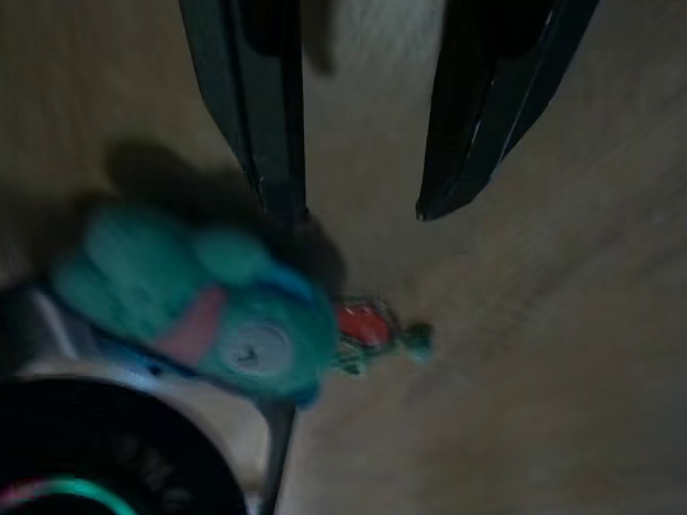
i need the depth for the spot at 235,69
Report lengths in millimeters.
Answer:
Approximately 71 millimeters
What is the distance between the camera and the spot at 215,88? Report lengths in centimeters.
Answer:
Approximately 7.4 centimeters
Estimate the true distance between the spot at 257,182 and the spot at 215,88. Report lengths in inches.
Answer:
Approximately 0.8 inches
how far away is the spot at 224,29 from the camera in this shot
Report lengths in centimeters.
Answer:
Approximately 6.7 centimeters
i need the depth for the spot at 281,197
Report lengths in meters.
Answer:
Approximately 0.093 meters
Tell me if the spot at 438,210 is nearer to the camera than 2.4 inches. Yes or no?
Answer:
No
